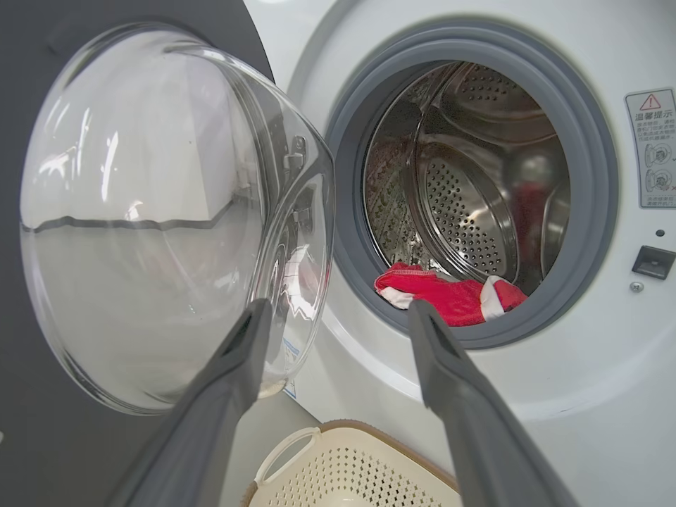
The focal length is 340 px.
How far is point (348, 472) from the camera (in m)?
0.511
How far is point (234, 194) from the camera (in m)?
0.234
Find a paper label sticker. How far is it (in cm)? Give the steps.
Position in the image: (649, 104)
Edges: (649, 91), (665, 208)
Size in pixels = √((665 - 649)² + (208 - 91)²) = 118 px
Actual size ≈ 7.9 cm
Distance from the camera = focal length × actual size / size in pixels = 340 × 7.9 / 118 = 22.8 cm
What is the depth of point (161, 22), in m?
0.201
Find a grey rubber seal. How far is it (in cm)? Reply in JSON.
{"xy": [484, 43], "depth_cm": 27.5}
